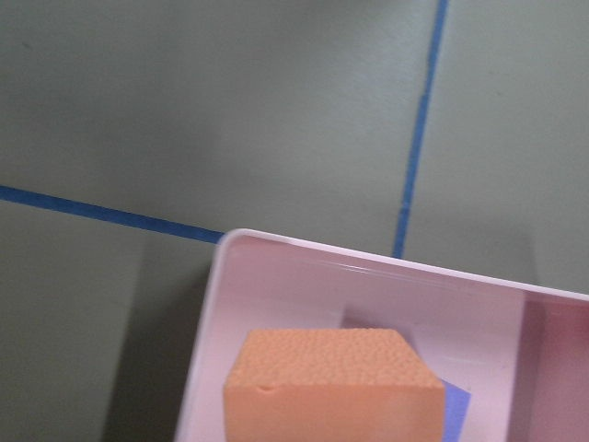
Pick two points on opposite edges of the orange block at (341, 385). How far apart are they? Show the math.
Real size: about 5.1 cm
Edge pixels: (225, 385), (444, 385)
Size in pixels = 444 - 225 = 219 px
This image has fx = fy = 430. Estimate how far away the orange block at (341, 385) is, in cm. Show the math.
Distance from the camera = focal length * real size / size in pixels = 430 * 5.1 / 219 = 10.0 cm
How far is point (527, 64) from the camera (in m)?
0.414
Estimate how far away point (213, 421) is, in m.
0.332
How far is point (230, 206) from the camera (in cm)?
34.5
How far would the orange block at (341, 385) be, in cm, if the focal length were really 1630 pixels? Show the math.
Distance from the camera = focal length * real size / size in pixels = 1630 * 5.1 / 219 = 38.0 cm
